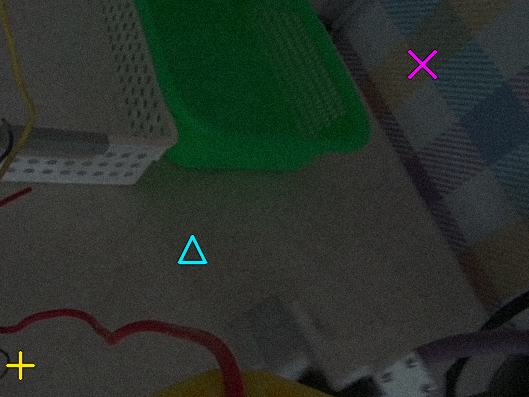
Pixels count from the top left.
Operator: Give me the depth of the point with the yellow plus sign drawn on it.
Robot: 13.5 inches.
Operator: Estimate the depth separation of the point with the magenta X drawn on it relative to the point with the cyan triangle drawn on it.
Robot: 14.3 inches.
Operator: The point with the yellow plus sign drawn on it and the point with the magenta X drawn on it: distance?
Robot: 29.1 inches.
